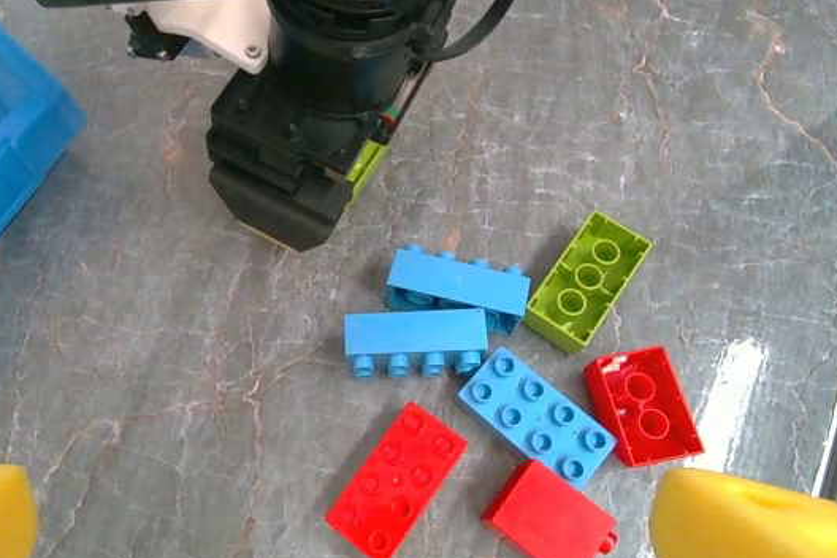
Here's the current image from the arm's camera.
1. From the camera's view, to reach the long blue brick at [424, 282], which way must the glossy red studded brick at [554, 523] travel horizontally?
Left
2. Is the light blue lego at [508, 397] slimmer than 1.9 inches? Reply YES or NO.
YES
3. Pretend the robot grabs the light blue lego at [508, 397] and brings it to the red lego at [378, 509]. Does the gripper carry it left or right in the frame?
Left
